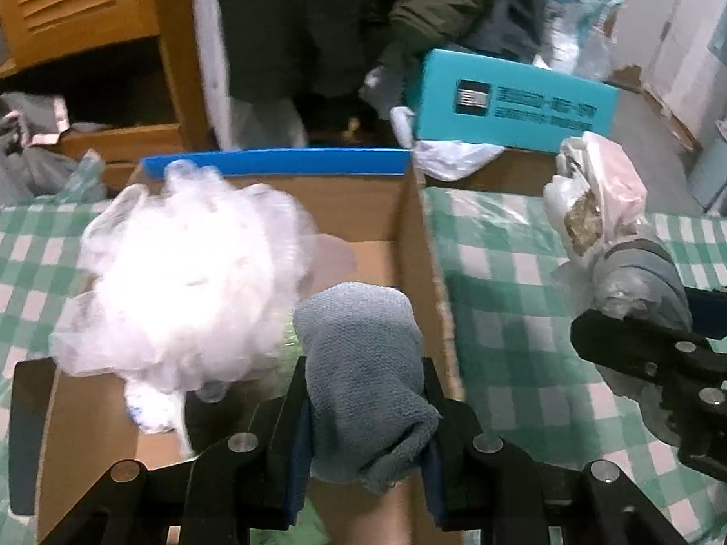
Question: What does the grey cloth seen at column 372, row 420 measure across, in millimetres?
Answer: 29 millimetres.

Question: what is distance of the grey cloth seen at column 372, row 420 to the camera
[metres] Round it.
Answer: 0.08 metres.

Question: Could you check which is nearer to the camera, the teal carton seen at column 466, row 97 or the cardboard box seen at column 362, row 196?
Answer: The cardboard box.

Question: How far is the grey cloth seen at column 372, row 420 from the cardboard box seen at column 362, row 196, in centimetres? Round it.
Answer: 25 centimetres.

